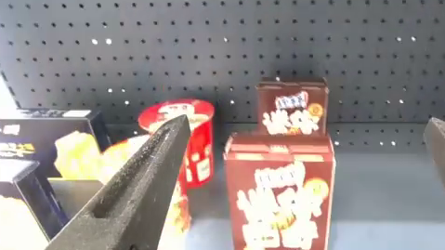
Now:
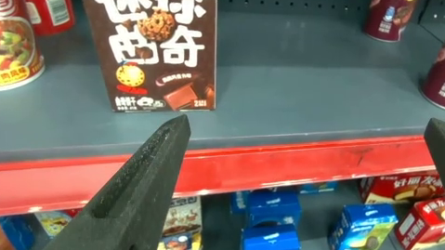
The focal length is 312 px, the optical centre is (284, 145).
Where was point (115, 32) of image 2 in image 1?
[247, 222]
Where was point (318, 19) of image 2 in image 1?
[422, 156]
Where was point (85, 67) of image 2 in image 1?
[218, 223]
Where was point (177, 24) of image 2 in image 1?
[298, 220]
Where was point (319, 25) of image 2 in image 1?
[424, 165]
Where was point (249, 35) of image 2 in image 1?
[354, 181]
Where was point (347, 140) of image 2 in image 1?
out of view
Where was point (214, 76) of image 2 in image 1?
out of view
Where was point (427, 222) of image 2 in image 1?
out of view
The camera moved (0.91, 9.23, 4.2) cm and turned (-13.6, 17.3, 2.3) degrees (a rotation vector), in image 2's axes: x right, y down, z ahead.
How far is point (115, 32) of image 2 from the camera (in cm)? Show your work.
Same point in image 1: (247, 222)
Lens distortion: small
Corrected for the turn = (247, 222) rotated by (13.6, -17.3, -2.3) degrees = (149, 153)
Disparity in y = 153 - 32 = 121 px
Pixels from centre = 153 - 145 = 8 px
Depth = (focal length × move down - pixels from centre × move ahead) / disparity = (312 × 9.23 - 8 × 4.2) / 121 = (2879.76 - 33.6) / 121 = 2846.16 / 121 = 23.5 cm
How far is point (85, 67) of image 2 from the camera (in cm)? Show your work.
Same point in image 1: (218, 223)
Lens distortion: small
Corrected for the turn = (218, 223) rotated by (13.6, -17.3, -2.3) degrees = (115, 156)
Disparity in y = 156 - 67 = 89 px
Pixels from centre = 156 - 145 = 11 px
Depth = (focal length × move down - pixels from centre × move ahead) / disparity = (312 × 9.23 - 11 × 4.2) / 89 = (2879.76 - 46.2) / 89 = 2833.56 / 89 = 31.8 cm
